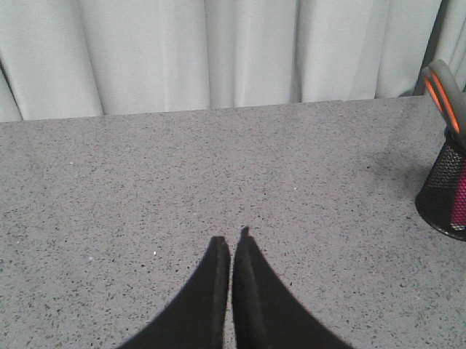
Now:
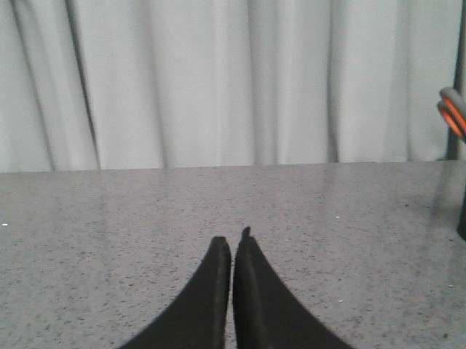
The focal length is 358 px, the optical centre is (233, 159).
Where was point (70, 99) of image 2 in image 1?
out of view
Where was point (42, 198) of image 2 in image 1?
out of view
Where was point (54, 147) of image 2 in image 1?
out of view
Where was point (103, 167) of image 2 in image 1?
[25, 117]
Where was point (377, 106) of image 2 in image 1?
[349, 39]
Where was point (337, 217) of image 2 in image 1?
[294, 188]
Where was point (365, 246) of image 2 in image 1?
[320, 231]
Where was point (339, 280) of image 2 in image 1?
[291, 283]
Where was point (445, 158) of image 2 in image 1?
[414, 90]
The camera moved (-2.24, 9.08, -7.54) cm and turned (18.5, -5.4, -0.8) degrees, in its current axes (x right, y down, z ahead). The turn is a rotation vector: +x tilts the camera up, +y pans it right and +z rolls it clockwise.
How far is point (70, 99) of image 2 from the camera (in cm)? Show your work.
Same point in image 1: out of view, so can't triangulate
Depth: about 55.4 cm
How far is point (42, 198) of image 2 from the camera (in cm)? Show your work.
Same point in image 1: out of view, so can't triangulate
Depth: about 49.3 cm
